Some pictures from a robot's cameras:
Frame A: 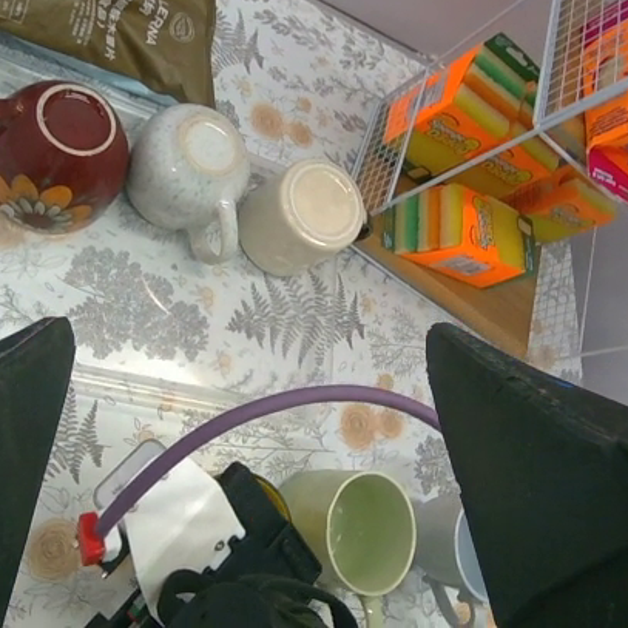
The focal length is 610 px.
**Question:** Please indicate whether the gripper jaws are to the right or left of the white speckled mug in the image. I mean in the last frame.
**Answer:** Right.

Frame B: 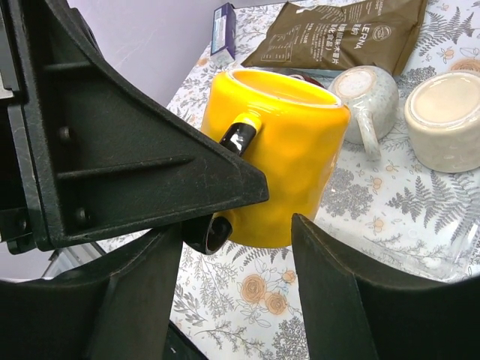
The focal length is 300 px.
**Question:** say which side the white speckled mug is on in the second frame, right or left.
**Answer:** Right.

